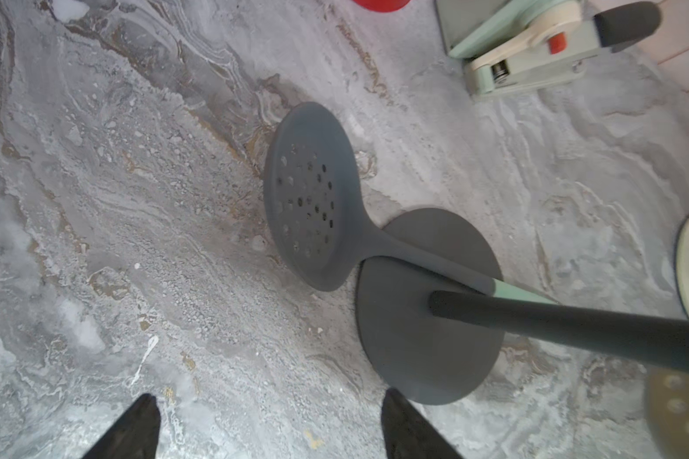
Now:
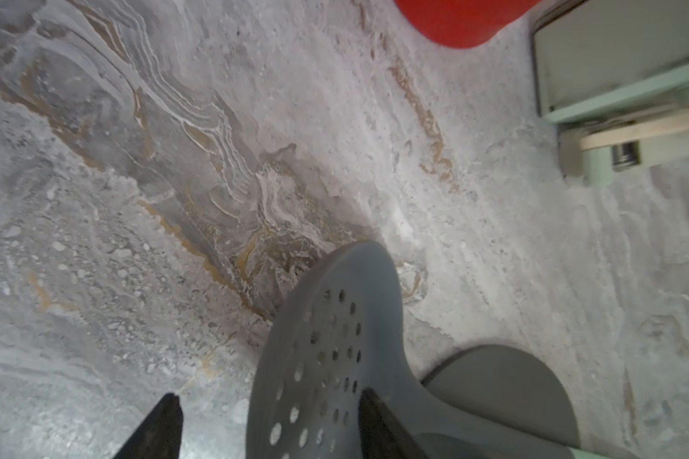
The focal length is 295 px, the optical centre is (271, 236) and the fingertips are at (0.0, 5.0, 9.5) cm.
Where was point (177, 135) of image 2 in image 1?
[204, 68]
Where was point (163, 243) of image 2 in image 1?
[200, 133]
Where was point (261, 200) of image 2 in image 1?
[259, 108]
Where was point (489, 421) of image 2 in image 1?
[431, 256]
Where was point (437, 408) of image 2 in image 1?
[390, 241]
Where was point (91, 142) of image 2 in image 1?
[154, 72]
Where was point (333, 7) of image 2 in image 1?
out of view
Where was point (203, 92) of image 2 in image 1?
[218, 42]
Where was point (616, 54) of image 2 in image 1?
[478, 3]
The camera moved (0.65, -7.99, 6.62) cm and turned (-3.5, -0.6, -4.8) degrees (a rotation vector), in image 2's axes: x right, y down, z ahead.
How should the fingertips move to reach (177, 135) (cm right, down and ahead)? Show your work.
Same point in image 1: (204, 68)
Lens distortion: small, but non-square pixels can throw off triangulation
Depth by eye: about 12.2 cm
Right of the camera: about -3.9 cm
Down from the camera: about -3.9 cm
Offset = (right, down, depth) - fingertips = (-3.9, -3.9, 12.2) - (0.0, 5.0, 9.5) = (-3.9, -8.9, 2.7) cm
Between the fingers? no
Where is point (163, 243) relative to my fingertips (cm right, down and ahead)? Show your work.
Same point in image 1: (200, 133)
Lens distortion: small
With the camera's turn undone = (200, 133) rotated by (3.5, 0.6, 4.8) degrees = (211, 107)
Disparity in y = 107 - 243 = -136 px
Pixels from centre = 107 - 236 = -129 px
Depth = (focal length * move down - pixels from centre * move ahead) / disparity = (295 * (-7.99) - (-129) * 6.62) / (-136) = (-2357.05 - (-853.98)) / (-136) = -1503.07 / (-136) = 11.1 cm
Right of the camera = (x - centre x) * depth / focal length = (163 - 271) * 11.1 / 295 = -4.1 cm
Down from the camera = (y - centre y) * depth / focal length = (243 - 236) * 11.1 / 295 = 0.3 cm
Offset = (right, down, depth) - fingertips = (-4.1, 0.3, 11.1) - (0.0, 5.0, 9.5) = (-4.1, -4.7, 1.6) cm
Between the fingers? no
